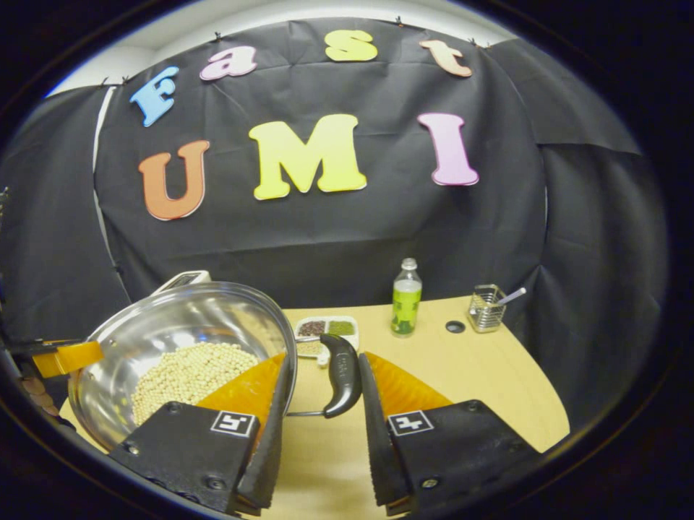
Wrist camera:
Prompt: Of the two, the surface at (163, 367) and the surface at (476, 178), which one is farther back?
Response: the surface at (476, 178)

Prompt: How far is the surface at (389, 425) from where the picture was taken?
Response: 64 mm

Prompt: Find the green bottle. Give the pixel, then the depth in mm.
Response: (405, 300), 483 mm

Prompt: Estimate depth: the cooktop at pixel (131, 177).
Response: no cooktop in this image

